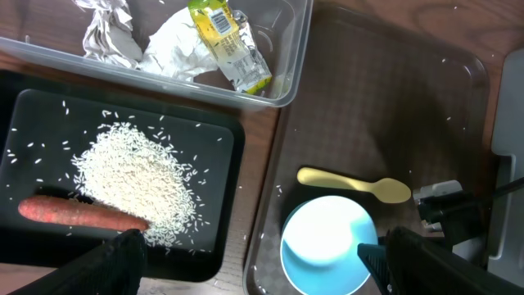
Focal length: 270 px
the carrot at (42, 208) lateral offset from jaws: Left 23 centimeters.
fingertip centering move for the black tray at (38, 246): Left 25 centimeters / down 16 centimeters.
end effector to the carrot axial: 15 centimeters.
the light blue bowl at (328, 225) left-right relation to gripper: Right.
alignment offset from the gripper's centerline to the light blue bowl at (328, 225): Right 8 centimeters / down 17 centimeters.
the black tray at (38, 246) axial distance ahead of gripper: 15 centimeters.
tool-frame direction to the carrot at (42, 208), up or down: Down.
